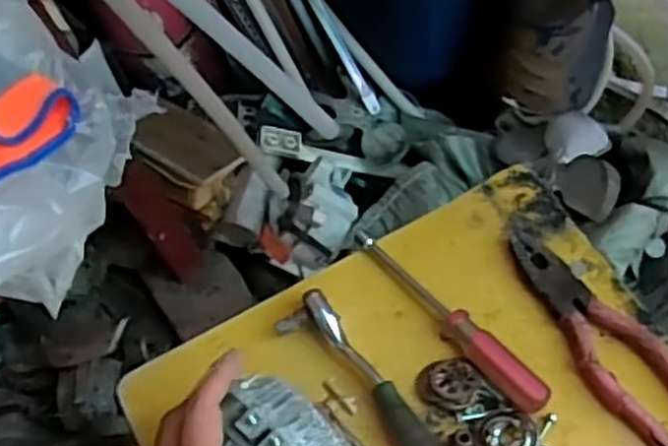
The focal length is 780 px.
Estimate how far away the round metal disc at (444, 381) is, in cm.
52.0
